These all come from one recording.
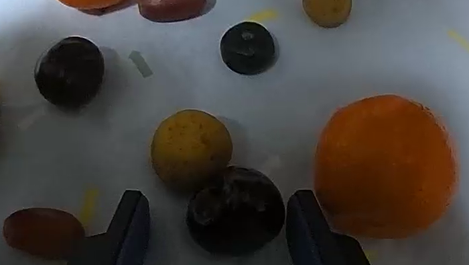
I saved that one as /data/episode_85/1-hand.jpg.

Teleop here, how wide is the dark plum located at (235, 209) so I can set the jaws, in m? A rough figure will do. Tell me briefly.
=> Somewhere near 0.03m.
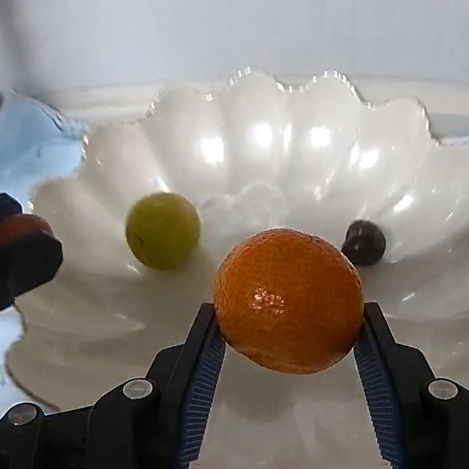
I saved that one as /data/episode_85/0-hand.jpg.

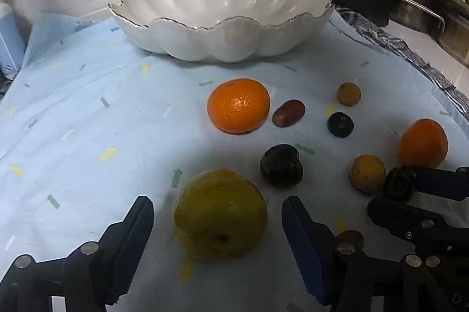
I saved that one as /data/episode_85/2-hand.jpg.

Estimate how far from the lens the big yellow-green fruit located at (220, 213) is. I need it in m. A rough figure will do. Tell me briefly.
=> Approximately 0.10m.
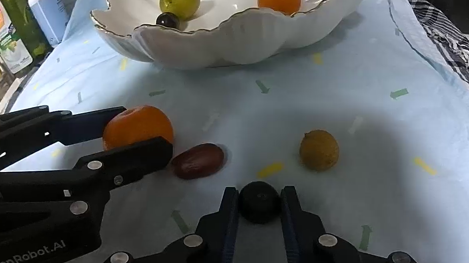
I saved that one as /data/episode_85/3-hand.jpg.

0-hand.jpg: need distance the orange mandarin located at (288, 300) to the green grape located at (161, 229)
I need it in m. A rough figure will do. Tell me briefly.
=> Somewhere around 0.15m.
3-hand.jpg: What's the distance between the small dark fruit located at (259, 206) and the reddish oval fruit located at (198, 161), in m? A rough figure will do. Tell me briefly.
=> ~0.05m
